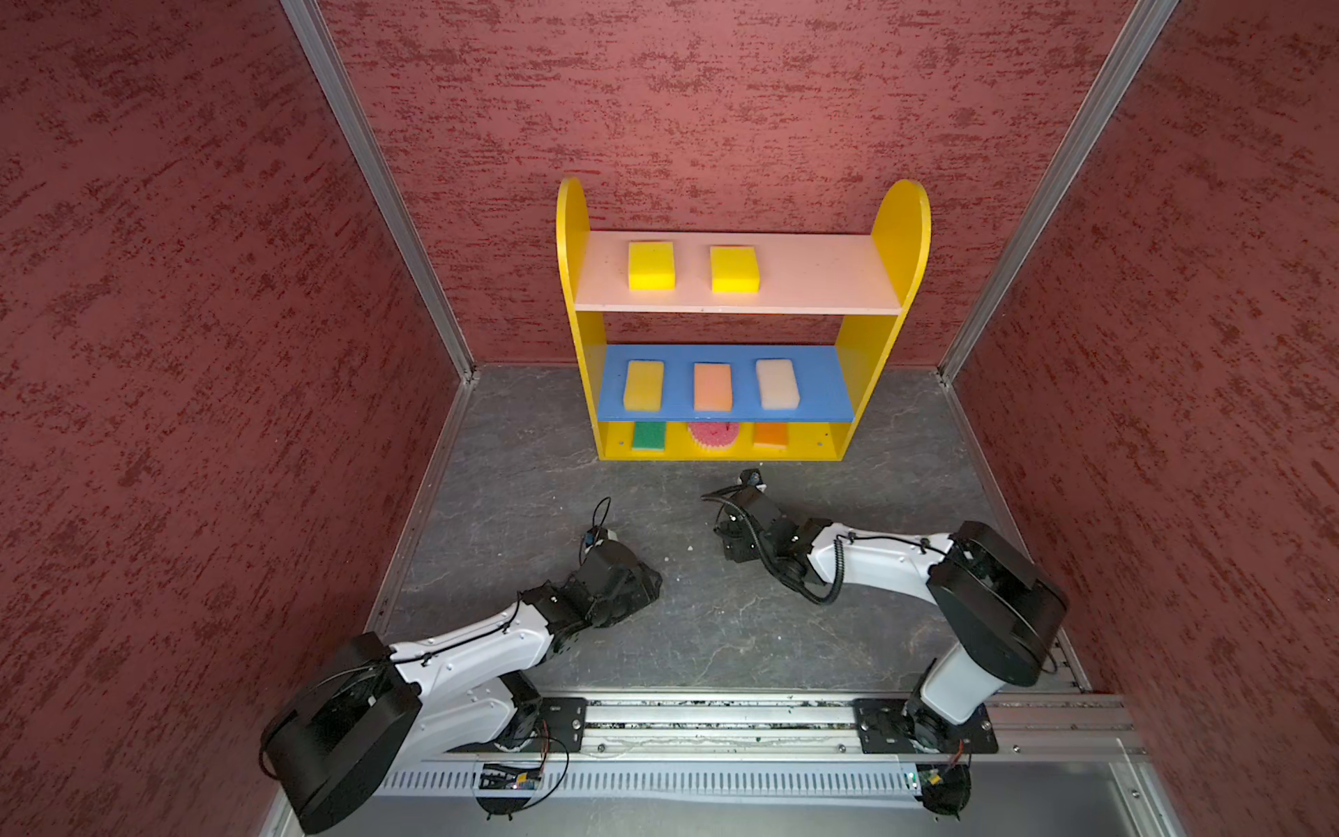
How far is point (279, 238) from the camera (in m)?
0.698
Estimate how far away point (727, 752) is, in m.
0.736
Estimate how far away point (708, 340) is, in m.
1.187
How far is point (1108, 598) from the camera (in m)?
0.803
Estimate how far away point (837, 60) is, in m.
0.765
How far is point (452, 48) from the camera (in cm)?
76.2
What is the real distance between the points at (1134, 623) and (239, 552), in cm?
124.7
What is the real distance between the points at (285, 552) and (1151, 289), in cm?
129.9
